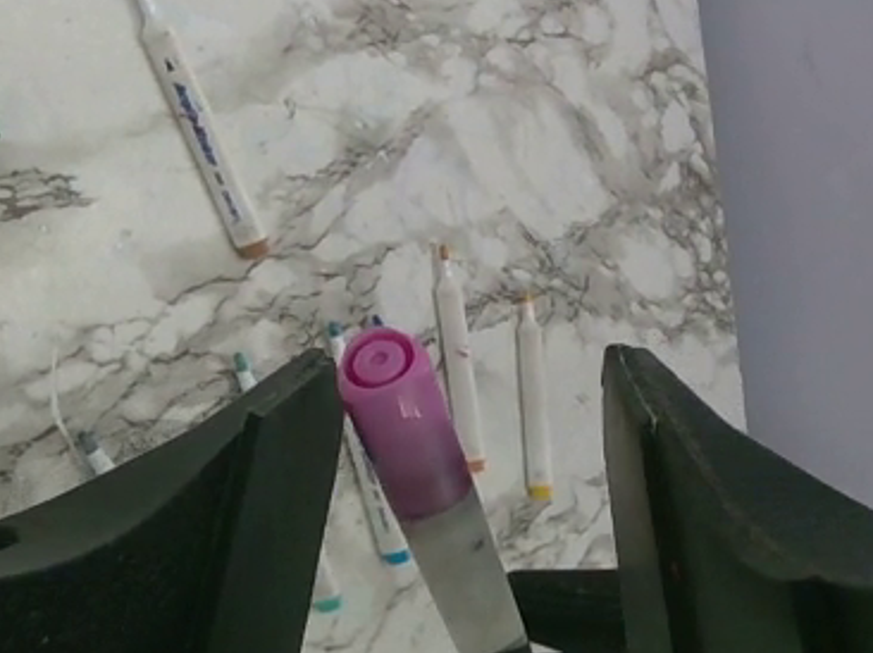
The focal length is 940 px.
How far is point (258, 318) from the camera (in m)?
0.371
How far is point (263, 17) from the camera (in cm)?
38.9
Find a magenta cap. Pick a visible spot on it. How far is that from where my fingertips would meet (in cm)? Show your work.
Where the fingertips would meet: at (468, 367), depth: about 14.9 cm
Magenta cap: at (392, 394), depth: about 12.0 cm
Ahead = object depth - fingertip depth = 12.0 - 14.9 = -2.9 cm
Right of the fingertips: about -0.8 cm
Down from the fingertips: about 0.0 cm
Straight-line distance = sqrt(ahead^2 + right^2 + down^2) = sqrt((-2.9)^2 + (-0.8)^2 + 0.0^2) = 3.0 cm
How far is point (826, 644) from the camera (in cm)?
5.0
